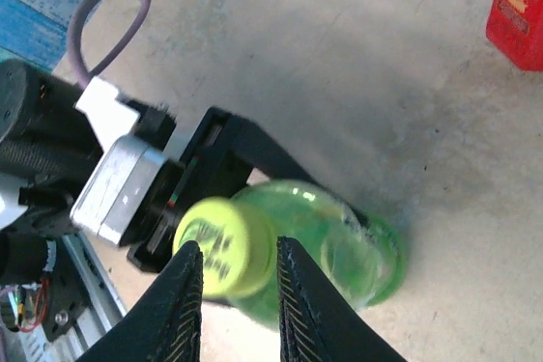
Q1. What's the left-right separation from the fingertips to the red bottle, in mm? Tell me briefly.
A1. 175 millimetres to the right or so.

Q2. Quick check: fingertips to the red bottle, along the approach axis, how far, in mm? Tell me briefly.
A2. Close to 176 millimetres.

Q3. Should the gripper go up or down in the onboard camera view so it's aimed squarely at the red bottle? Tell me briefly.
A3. Up, as the camera sees it.

